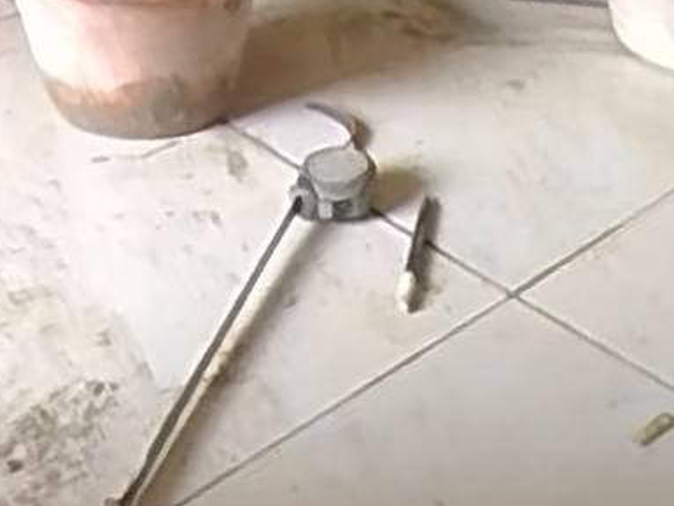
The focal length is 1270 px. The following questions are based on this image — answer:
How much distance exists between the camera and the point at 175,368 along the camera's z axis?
0.843 metres

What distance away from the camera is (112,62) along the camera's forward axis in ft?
3.447

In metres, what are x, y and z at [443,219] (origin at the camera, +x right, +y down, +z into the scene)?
(0.086, -0.027, 1.023)

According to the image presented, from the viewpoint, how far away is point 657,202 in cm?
105.4

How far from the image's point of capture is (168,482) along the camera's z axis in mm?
764

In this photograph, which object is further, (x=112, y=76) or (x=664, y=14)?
(x=664, y=14)

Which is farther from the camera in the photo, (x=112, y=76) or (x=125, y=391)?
(x=112, y=76)

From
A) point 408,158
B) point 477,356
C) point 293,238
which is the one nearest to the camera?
point 477,356

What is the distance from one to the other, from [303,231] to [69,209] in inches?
7.54

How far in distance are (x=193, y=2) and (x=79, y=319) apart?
0.885 feet

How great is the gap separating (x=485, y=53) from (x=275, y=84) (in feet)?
0.749

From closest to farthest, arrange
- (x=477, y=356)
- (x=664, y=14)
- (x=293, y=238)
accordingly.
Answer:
(x=477, y=356), (x=293, y=238), (x=664, y=14)

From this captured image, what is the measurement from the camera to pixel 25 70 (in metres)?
1.206

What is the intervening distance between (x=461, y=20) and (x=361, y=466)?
27.50 inches

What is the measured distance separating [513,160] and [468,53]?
230mm

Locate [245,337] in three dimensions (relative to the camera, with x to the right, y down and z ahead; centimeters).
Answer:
(-6.3, 5.8, 88.4)

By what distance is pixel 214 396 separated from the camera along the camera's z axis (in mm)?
829

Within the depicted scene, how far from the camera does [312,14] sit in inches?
52.53

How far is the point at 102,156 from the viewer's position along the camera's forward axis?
1.089 metres

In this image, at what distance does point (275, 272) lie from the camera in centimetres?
94.8

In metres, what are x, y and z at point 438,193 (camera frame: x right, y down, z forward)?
(0.085, -0.049, 1.056)

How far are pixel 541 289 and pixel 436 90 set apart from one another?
32.8cm

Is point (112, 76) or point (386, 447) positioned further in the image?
point (112, 76)
